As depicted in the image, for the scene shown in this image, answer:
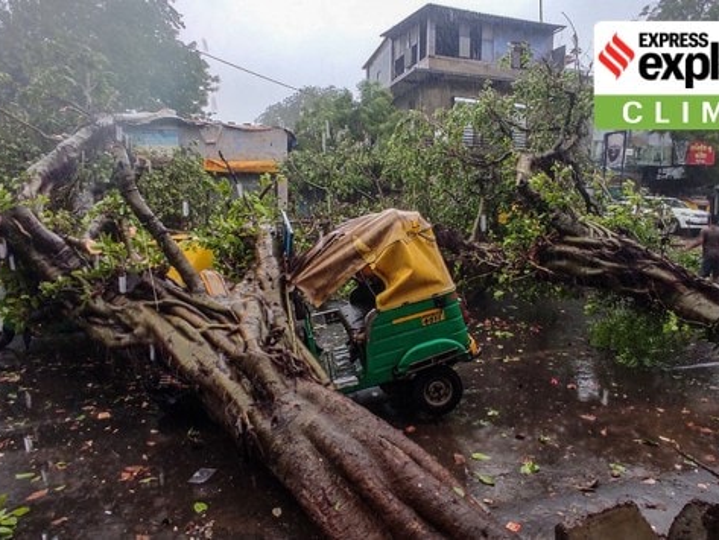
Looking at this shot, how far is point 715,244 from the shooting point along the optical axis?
34.4ft

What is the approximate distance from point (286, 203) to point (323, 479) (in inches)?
356

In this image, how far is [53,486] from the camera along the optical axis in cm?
443

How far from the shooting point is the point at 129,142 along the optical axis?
9.73 m

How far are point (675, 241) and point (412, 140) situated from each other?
5.26 meters

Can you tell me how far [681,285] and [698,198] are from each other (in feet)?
83.5

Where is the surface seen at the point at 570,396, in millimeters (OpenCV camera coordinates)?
(2532, 1510, 6131)

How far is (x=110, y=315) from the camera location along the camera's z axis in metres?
5.87

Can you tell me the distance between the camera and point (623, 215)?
800 cm

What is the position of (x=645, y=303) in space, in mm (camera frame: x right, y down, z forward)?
(3947, 461, 7049)

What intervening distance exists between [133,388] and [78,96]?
25.5ft

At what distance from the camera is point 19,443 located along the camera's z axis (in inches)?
207

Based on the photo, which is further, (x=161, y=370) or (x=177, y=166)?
(x=177, y=166)

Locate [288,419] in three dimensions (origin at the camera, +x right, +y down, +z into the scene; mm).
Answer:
(-521, 1089, 3786)

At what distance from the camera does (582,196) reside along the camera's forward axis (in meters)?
9.18

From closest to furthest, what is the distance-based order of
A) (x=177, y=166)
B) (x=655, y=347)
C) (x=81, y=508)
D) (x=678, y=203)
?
(x=81, y=508)
(x=655, y=347)
(x=177, y=166)
(x=678, y=203)

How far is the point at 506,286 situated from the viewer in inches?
339

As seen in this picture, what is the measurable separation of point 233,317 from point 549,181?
5.67m

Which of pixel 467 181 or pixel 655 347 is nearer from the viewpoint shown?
pixel 655 347

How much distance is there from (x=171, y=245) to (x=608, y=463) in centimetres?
489

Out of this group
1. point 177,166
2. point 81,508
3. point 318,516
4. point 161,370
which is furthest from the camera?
point 177,166

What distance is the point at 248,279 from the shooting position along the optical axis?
19.4ft

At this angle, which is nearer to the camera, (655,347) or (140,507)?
(140,507)
